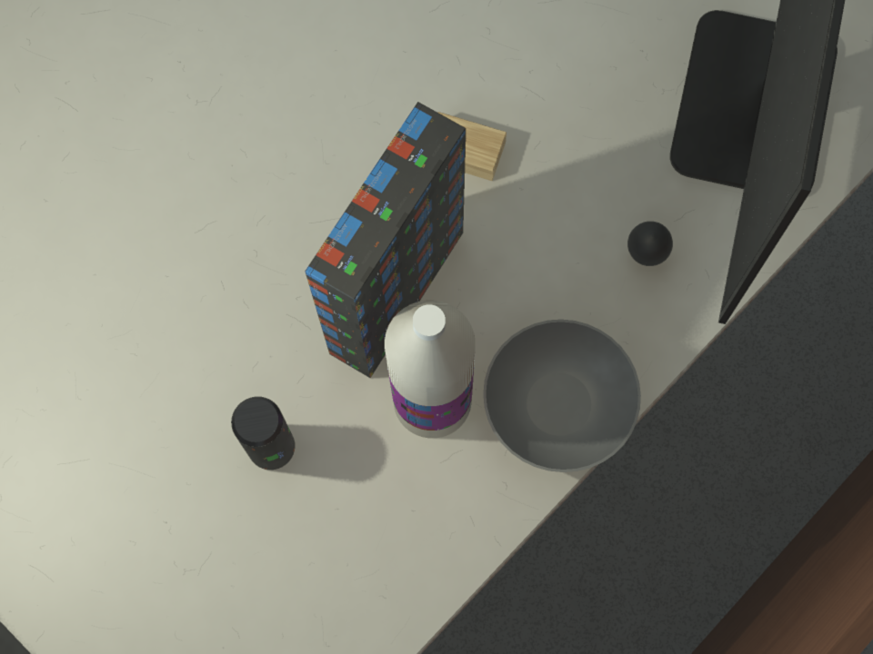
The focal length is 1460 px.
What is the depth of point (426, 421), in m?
1.540
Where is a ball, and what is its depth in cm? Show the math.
Pixel: (650, 243)
Edges: (627, 243), (672, 243)
Size in pixels = 672 - 627 = 45 px
Physical size: about 5.0 cm
Depth = focal length * physical size / size in pixels = 1460 * 5.0 / 45 = 162.2 cm
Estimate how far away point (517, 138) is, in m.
1.721
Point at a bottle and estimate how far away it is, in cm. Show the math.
Pixel: (431, 367)
Edges: (388, 369), (473, 369)
Size in pixels = 473 - 388 = 85 px
Physical size: about 8.2 cm
Depth = focal length * physical size / size in pixels = 1460 * 8.2 / 85 = 140.8 cm
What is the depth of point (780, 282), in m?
2.464
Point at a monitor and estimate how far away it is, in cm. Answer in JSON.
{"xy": [780, 126], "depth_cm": 140.0}
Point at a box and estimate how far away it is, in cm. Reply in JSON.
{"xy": [391, 238], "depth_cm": 137.2}
